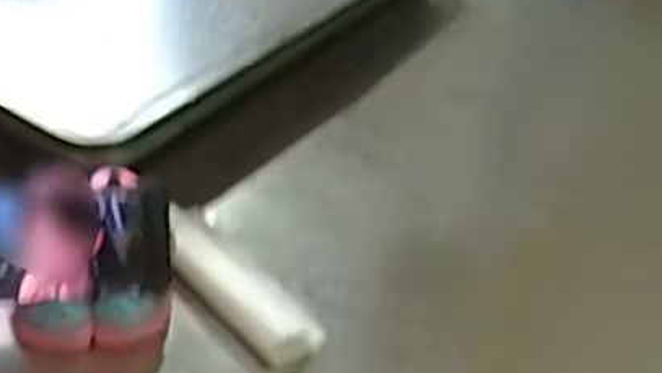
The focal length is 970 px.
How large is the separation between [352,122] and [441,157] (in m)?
0.082

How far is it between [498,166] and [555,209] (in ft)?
0.197

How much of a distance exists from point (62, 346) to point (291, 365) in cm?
15.1

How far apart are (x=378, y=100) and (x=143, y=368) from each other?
36.8cm

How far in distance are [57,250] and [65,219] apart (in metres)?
0.021

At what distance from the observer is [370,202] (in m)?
0.789

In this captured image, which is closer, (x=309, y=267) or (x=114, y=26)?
(x=309, y=267)

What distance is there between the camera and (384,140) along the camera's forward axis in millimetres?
849

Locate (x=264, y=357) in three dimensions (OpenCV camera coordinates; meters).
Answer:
(-0.044, 0.111, 0.629)

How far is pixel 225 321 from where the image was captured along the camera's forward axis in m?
0.640

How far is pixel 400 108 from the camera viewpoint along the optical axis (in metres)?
0.883

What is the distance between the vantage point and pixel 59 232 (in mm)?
613

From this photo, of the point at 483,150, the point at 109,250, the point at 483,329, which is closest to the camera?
the point at 109,250

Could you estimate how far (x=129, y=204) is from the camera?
625 mm

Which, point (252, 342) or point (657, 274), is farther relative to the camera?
point (657, 274)

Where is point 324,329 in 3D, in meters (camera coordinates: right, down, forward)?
(-0.005, 0.098, 0.668)

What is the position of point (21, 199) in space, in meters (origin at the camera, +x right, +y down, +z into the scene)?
(-0.200, 0.009, 0.608)

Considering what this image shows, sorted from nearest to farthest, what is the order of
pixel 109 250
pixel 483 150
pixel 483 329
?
pixel 109 250 < pixel 483 329 < pixel 483 150

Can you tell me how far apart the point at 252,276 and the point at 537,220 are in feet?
0.860

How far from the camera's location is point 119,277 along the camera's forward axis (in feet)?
2.051

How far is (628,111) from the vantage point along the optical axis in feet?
2.945

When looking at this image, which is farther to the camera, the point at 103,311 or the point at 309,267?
the point at 309,267

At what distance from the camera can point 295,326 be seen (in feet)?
2.131
